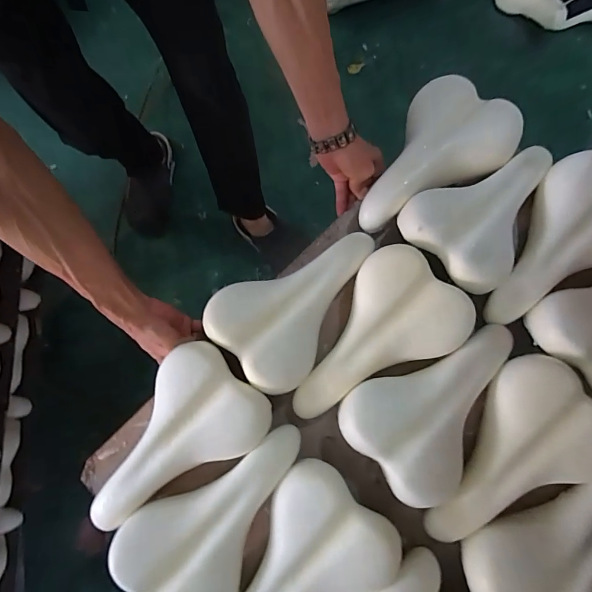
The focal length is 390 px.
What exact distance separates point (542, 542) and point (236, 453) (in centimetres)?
36.3

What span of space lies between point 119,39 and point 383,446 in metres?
1.346

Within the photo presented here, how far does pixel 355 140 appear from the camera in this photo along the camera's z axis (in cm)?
53.2

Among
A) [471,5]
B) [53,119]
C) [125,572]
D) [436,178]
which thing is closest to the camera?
[125,572]

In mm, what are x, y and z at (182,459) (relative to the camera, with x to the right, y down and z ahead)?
(-139, 201, 465)

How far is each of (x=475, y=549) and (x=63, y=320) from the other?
973 mm

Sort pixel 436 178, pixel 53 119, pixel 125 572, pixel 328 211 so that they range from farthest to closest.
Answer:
pixel 328 211 > pixel 53 119 > pixel 436 178 > pixel 125 572

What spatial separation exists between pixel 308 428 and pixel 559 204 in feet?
1.477

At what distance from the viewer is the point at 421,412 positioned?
0.480 meters

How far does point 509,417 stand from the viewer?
1.555 feet

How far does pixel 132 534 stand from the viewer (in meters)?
0.457

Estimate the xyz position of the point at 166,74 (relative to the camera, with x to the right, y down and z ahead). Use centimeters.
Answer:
(-37.9, -64.1, 114.9)

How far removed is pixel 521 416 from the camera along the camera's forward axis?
1.542 feet

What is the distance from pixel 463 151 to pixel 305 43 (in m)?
0.263

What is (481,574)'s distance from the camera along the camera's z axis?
43.0 centimetres

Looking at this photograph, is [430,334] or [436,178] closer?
[430,334]

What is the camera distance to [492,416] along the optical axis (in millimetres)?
487

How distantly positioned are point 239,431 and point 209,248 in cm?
72.3

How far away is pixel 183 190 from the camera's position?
1129 mm

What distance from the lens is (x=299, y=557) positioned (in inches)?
17.20

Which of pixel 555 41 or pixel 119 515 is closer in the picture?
pixel 119 515

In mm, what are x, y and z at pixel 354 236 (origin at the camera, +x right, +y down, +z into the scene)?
(84, -84, 558)

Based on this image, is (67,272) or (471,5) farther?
(471,5)
